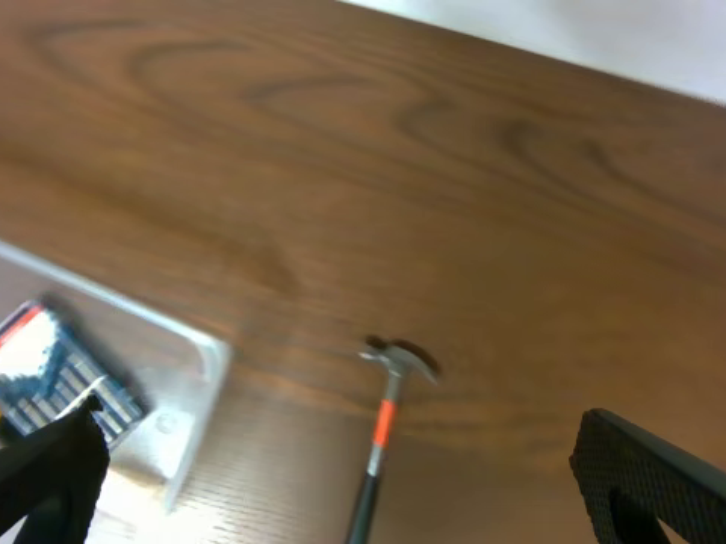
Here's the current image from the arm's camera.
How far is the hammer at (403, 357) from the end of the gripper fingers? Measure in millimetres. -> Something like 312 millimetres.
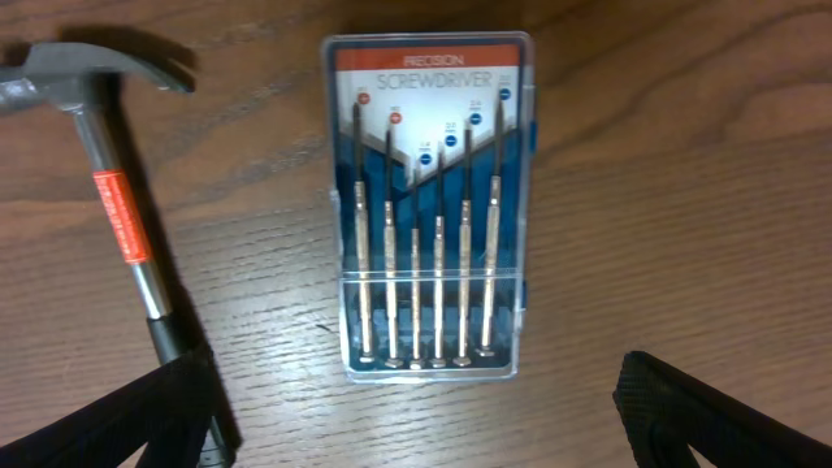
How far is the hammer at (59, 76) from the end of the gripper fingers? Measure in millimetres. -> Something like 151 millimetres.
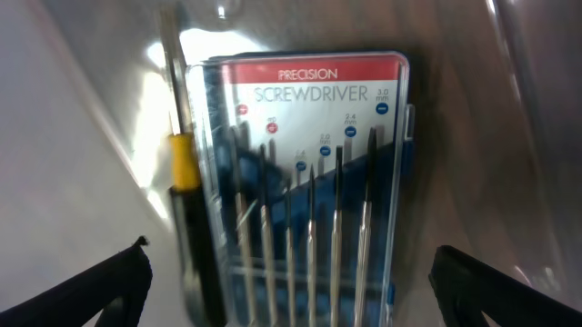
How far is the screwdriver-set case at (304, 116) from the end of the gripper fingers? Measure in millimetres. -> Something like 53 millimetres.
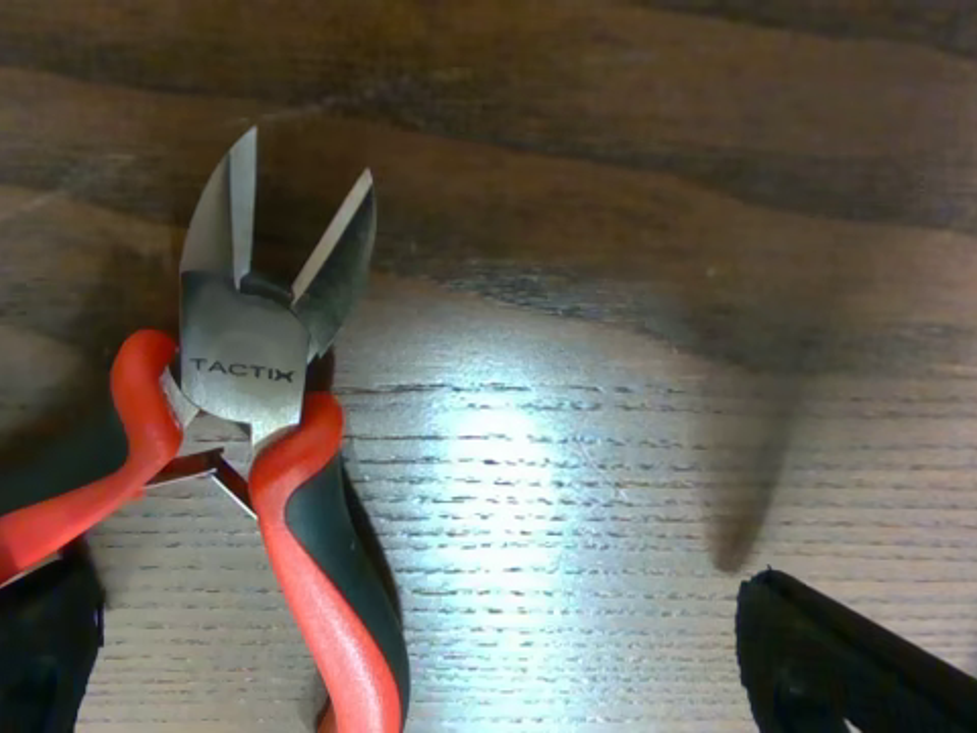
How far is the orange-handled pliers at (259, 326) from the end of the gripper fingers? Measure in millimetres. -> Something like 50 millimetres.
